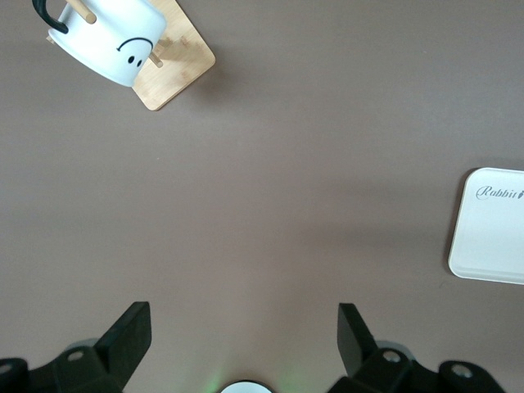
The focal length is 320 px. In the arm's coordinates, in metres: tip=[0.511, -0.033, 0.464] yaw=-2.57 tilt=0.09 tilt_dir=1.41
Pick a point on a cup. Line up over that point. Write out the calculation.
Cup: pixel (115, 44)
Spot straight below the gripper: (273, 195)
Gap right in the image ≈ -0.153 m
Gap up in the image ≈ 0.200 m
Image right, in the arm's axes = (cos(yaw), sin(yaw)) = (cos(-2.57), sin(-2.57)) = (-0.841, -0.541)
Image up, in the arm's axes = (-sin(yaw), cos(yaw)) = (0.541, -0.841)
Move = gap right * image right + gap up * image up = -0.153 * (-0.841, -0.541) + 0.200 * (0.541, -0.841) = (0.237, -0.085) m
Goal = tip + move = (0.511, -0.033) + (0.237, -0.085) = (0.748, -0.118) m
Distance to move = sqrt(0.237^2 + (-0.085)^2) = 0.252 m
Lined up already (within 0.02 m)? 0.252 >= 0.02, so no
